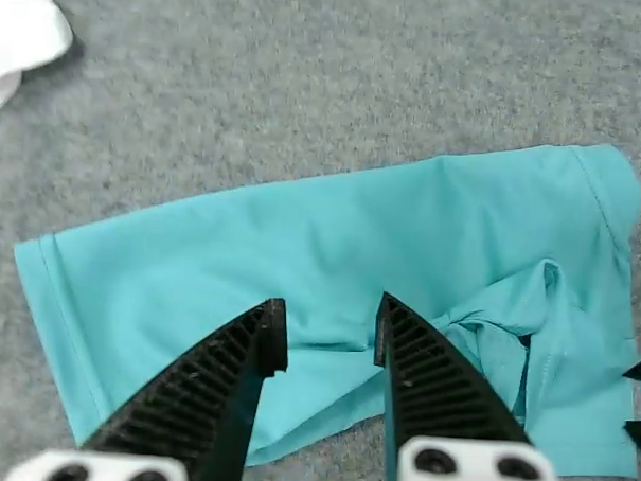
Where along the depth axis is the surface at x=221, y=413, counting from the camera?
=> 9.0 cm
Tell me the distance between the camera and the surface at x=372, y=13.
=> 31.9 cm
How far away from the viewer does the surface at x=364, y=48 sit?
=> 31.7 cm
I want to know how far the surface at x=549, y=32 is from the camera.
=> 32.8 cm
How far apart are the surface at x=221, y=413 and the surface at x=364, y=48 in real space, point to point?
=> 28.1 cm
